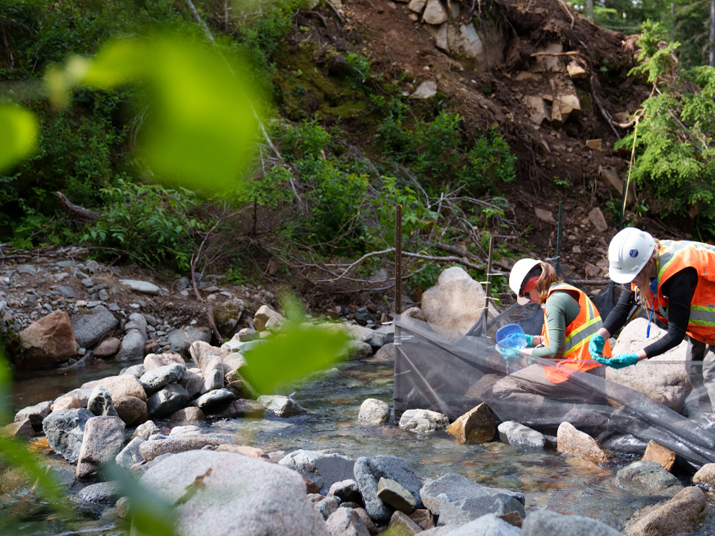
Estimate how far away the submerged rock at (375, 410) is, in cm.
524.2
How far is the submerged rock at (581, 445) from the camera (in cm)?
446.9
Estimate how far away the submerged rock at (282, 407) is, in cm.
527.3
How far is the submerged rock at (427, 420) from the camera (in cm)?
496.9
